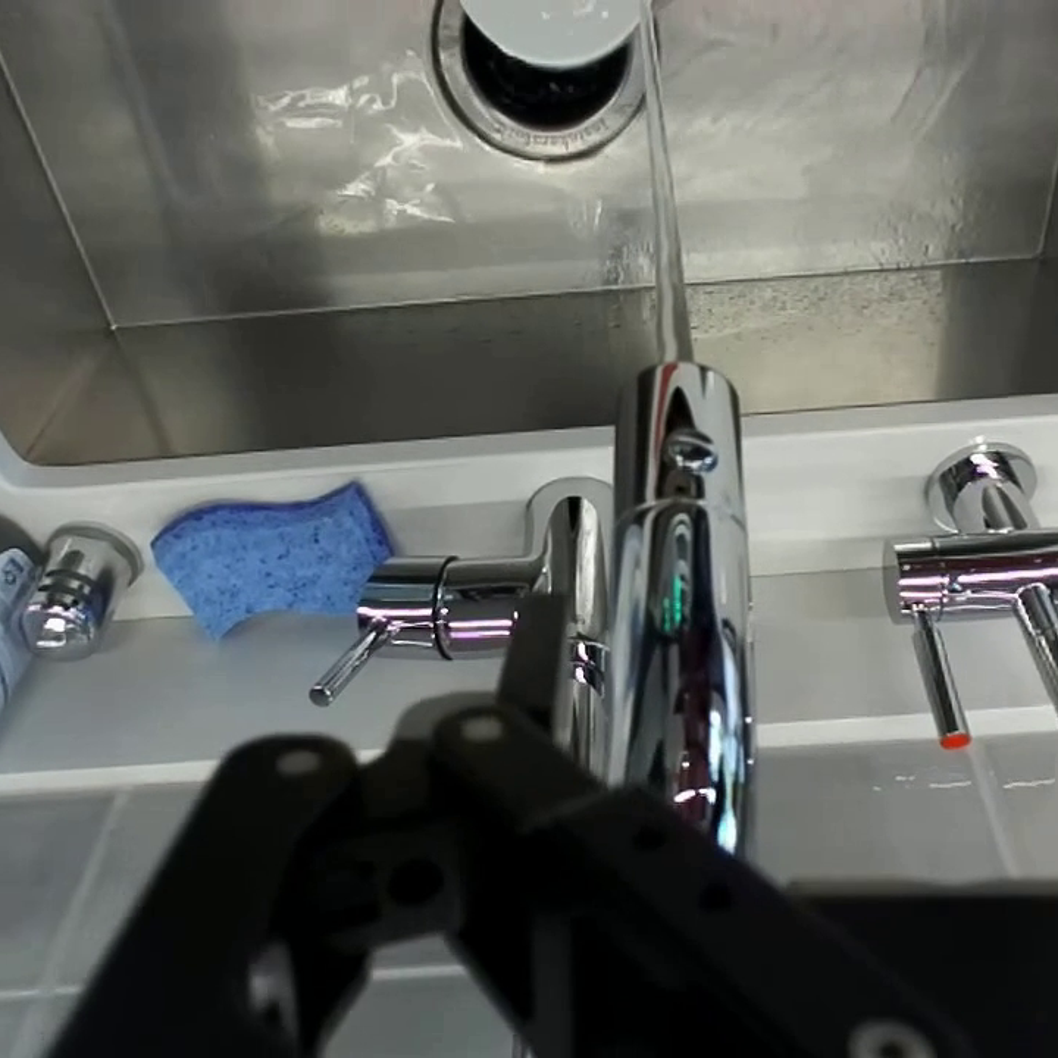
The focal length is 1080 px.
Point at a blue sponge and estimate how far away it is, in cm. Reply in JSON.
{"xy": [252, 556], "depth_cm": 54.0}
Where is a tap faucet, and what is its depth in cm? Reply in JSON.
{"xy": [676, 710], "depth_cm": 18.8}
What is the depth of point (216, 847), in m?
0.10
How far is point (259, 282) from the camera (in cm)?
66.3
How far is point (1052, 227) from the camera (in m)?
0.64
